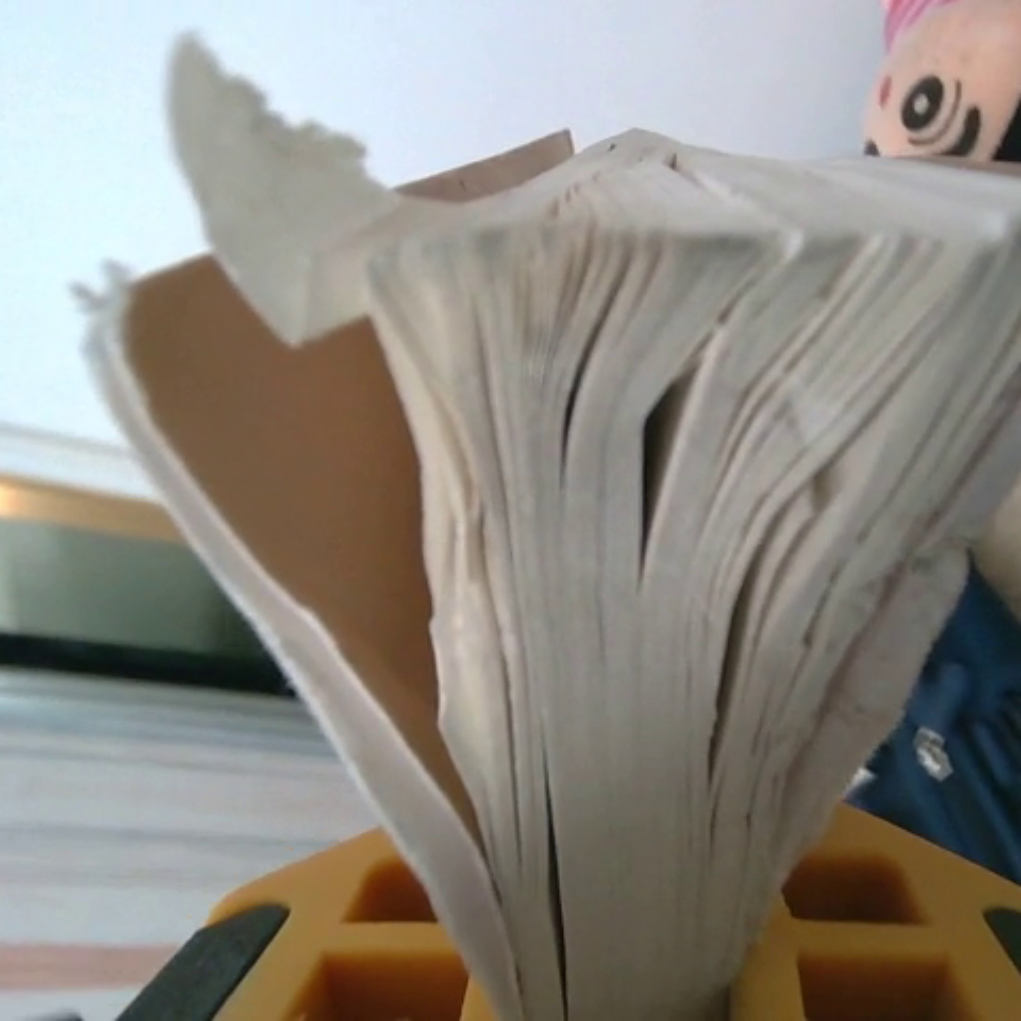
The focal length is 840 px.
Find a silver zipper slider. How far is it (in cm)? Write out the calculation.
Position in the image: (928, 745)
Edge pixels: (923, 727), (940, 780)
Apparent span = √((940 - 923)² + (780 - 727)²) = 56 px
Real span ≈ 2.1 cm
Distance from the camera = focal length × real span / apparent span = 840 × 2.1 / 56 = 31.5 cm
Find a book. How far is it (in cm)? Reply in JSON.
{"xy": [594, 466], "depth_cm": 5.3}
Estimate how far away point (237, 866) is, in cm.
83.6
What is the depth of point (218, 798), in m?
0.87
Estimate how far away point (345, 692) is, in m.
0.06
